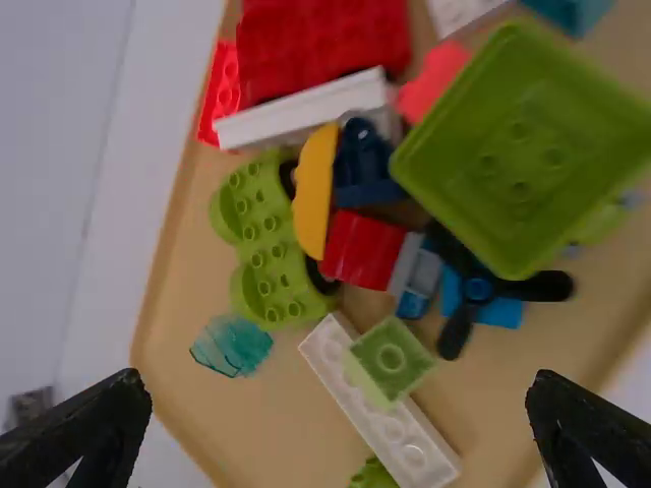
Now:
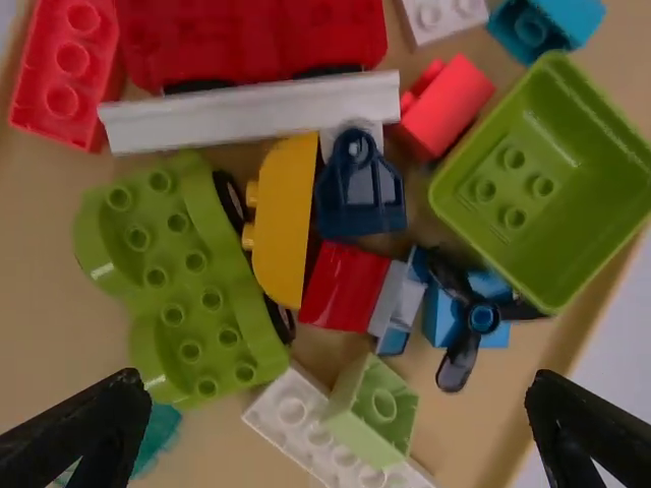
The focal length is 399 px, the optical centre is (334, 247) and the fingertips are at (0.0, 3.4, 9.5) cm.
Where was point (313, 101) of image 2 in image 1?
[328, 99]
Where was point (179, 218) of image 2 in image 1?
[261, 192]
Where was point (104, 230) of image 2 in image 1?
[222, 200]
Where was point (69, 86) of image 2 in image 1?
[222, 113]
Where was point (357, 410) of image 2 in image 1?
[356, 352]
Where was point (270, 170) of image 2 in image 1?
[304, 155]
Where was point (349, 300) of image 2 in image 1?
[362, 260]
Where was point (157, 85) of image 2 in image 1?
[250, 102]
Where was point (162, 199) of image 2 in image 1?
[253, 180]
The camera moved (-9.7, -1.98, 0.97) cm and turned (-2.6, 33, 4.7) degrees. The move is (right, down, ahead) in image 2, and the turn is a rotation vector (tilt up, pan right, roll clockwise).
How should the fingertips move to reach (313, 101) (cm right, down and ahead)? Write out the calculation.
Same point in image 1: (328, 99)
Lens distortion: small
With the camera's turn undone = (328, 99) rotated by (2.6, -33, -4.7) degrees = (46, 55)
Disparity in x = 46 - 313 = -267 px
Pixels from centre = 46 - 334 = -288 px
Depth = (focal length * move right - pixels from centre * move ahead) / disparity = (399 * (-9.7) - (-288) * 0.97) / (-267) = (-3870.3 - (-279.36)) / (-267) = -3590.94 / (-267) = 13.4 cm
Right of the camera = (x - centre x) * depth / focal length = (313 - 334) * 13.4 / 399 = -0.7 cm
Down from the camera = (y - centre y) * depth / focal length = (101 - 247) * 13.4 / 399 = -4.9 cm
From the fingertips = (right, down, depth) - fingertips = (-0.7, -4.9, 13.4) - (0.0, 3.4, 9.5) = (-0.7, -8.3, 3.9) cm
Between the fingers? no
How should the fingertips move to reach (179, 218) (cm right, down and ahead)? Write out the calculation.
Same point in image 1: (261, 192)
Lens distortion: small
With the camera's turn undone = (261, 192) rotated by (2.6, -33, -4.7) degrees = (-53, 170)
Disparity in x = -53 - 179 = -232 px
Pixels from centre = -53 - 334 = -387 px
Depth = (focal length * move right - pixels from centre * move ahead) / disparity = (399 * (-9.7) - (-387) * 0.97) / (-232) = (-3870.3 - (-375.39)) / (-232) = -3494.91 / (-232) = 15.1 cm
Right of the camera = (x - centre x) * depth / focal length = (179 - 334) * 15.1 / 399 = -5.9 cm
Down from the camera = (y - centre y) * depth / focal length = (218 - 247) * 15.1 / 399 = -1.1 cm
From the fingertips = (right, down, depth) - fingertips = (-5.9, -1.1, 15.1) - (0.0, 3.4, 9.5) = (-5.9, -4.5, 5.6) cm
Between the fingers? no
